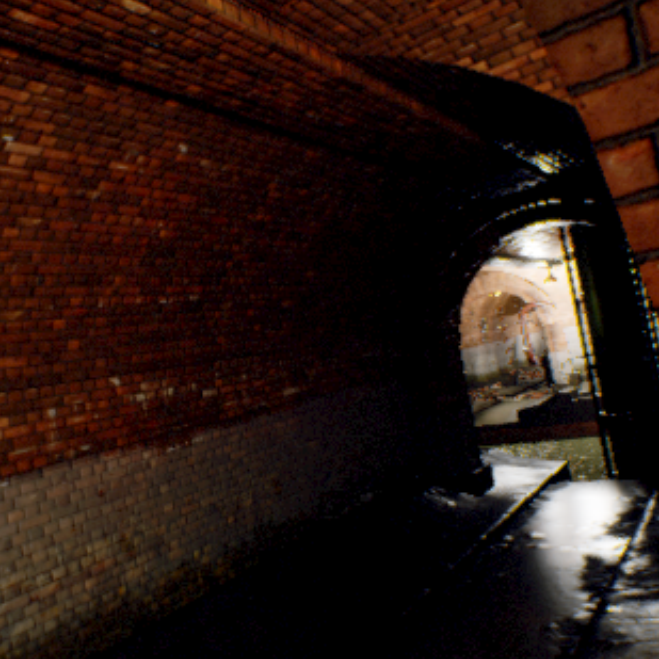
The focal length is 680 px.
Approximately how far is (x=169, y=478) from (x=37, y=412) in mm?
1699

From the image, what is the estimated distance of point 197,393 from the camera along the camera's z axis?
23.1 ft

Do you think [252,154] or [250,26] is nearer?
[250,26]

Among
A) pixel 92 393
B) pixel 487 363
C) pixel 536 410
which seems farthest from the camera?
pixel 487 363

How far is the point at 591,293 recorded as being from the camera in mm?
14640

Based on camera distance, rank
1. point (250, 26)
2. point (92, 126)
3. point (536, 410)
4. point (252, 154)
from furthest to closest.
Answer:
point (536, 410), point (252, 154), point (92, 126), point (250, 26)

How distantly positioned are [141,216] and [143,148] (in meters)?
0.73

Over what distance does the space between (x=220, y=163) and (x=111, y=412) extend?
2425mm

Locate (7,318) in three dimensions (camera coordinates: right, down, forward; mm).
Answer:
(-2498, -90, 4917)

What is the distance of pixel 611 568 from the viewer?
26.3 feet

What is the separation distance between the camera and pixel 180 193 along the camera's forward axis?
19.5 ft

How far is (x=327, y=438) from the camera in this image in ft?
30.5

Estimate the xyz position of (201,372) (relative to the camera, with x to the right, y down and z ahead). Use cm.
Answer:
(-140, 46, 713)

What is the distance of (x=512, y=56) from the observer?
515 cm

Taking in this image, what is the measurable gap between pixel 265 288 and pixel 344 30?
3774 mm

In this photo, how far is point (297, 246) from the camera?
8.23m

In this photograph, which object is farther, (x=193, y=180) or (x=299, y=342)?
(x=299, y=342)

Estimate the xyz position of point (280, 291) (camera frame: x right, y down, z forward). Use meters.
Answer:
(-0.66, -0.45, 8.35)

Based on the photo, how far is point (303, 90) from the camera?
5142 mm

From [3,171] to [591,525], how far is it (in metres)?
8.59

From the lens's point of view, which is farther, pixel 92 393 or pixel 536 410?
pixel 536 410

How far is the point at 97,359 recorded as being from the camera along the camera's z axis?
5809mm

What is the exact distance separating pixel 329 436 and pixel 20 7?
7004 millimetres
